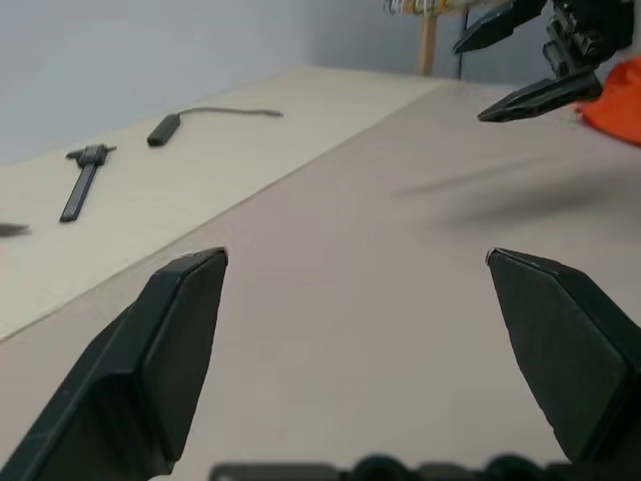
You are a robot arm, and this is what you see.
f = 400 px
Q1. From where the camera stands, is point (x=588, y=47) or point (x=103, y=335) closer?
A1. point (x=103, y=335)

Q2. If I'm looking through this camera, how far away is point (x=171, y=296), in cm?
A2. 7.2

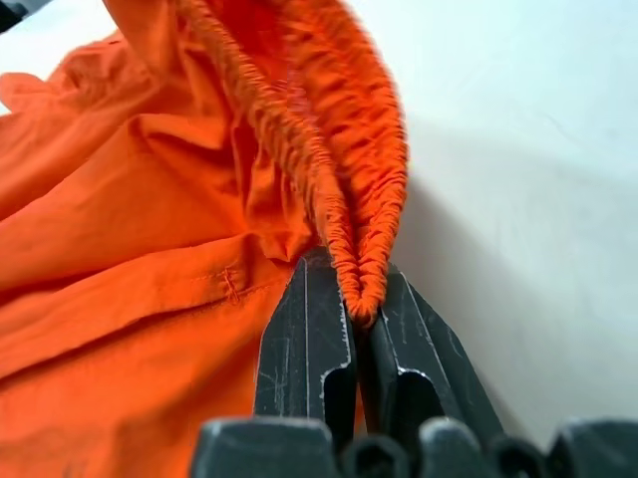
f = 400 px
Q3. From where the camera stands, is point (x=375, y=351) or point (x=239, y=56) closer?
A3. point (x=375, y=351)

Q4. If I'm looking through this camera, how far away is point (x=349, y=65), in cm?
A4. 9.4

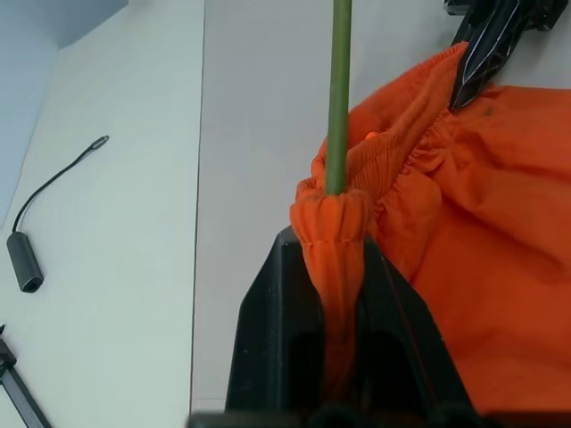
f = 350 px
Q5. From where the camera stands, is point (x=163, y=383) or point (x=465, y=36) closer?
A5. point (x=465, y=36)

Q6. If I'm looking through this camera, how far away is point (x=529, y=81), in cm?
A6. 23.4

